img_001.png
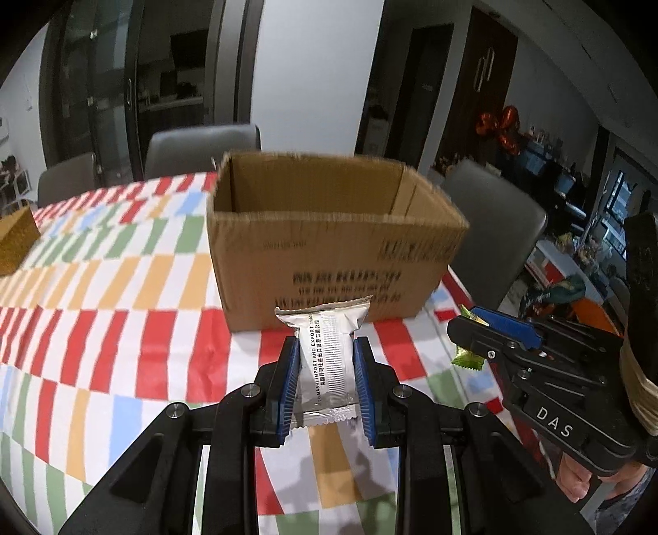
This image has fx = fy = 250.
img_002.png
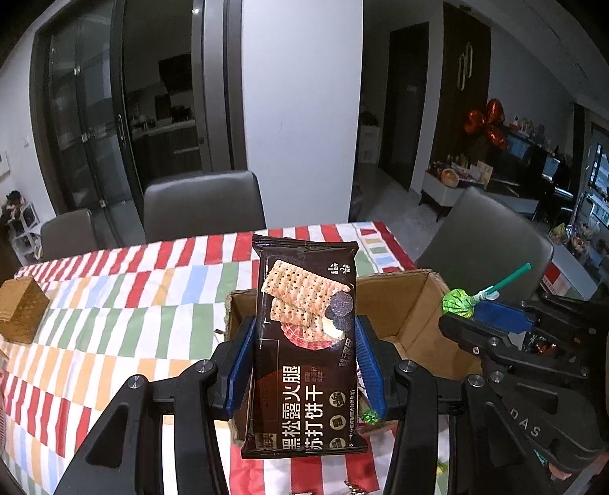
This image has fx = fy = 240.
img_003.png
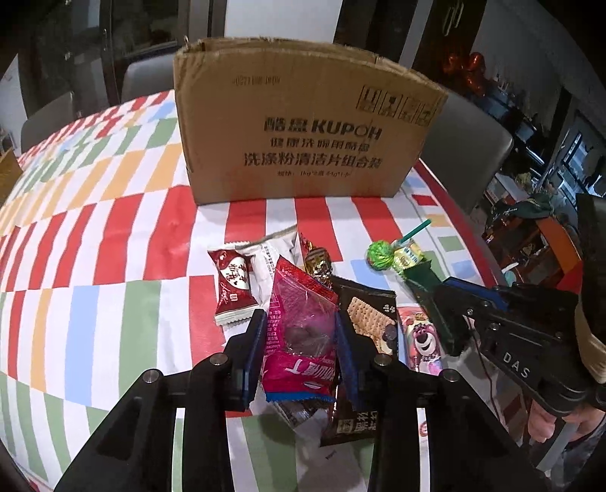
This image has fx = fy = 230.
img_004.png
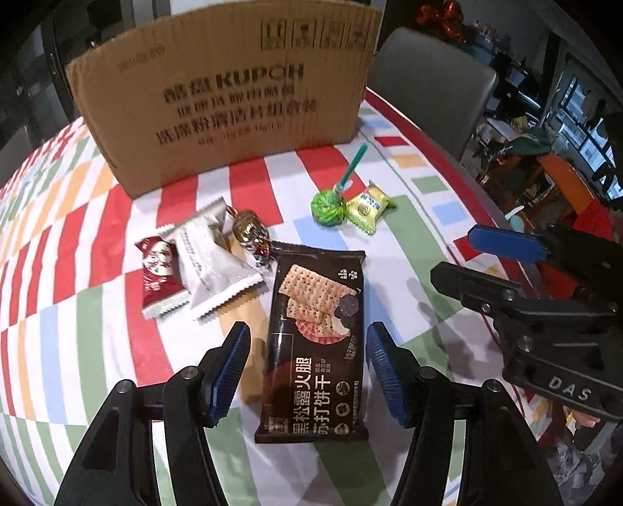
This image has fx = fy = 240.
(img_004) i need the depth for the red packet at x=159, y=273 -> around 12.9 cm
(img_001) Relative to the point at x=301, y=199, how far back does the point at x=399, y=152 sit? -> around 260.1 cm
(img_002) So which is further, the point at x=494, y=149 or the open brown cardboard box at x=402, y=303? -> the point at x=494, y=149
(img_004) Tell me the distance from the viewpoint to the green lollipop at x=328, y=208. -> around 16.0 cm
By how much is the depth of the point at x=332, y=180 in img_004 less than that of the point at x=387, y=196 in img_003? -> 5.9 cm
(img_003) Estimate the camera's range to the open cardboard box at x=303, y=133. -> around 16.7 cm
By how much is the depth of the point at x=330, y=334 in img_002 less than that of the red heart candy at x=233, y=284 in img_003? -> 5.0 cm
